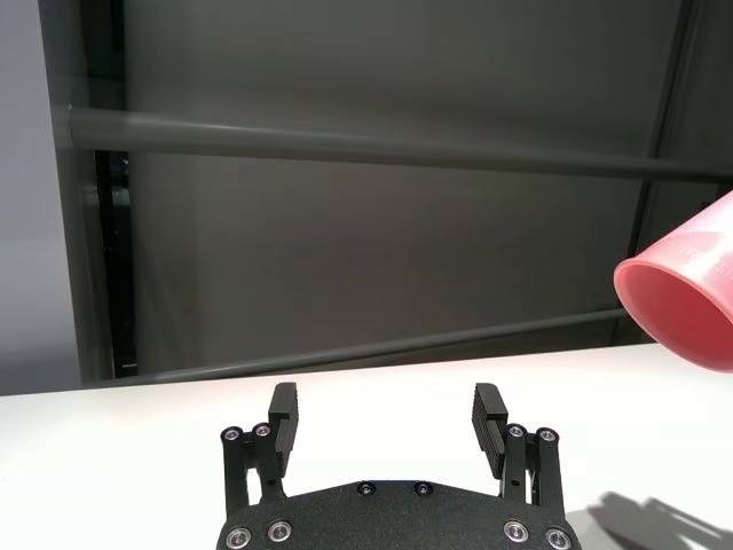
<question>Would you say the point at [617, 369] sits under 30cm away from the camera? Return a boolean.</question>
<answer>False</answer>
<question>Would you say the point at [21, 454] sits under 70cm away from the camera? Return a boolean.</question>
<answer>True</answer>
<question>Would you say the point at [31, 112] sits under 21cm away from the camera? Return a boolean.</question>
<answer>False</answer>
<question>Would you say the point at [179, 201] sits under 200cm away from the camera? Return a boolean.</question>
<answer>True</answer>
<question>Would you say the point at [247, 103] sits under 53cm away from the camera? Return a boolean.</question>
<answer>False</answer>
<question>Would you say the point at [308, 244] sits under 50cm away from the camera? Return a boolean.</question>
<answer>False</answer>
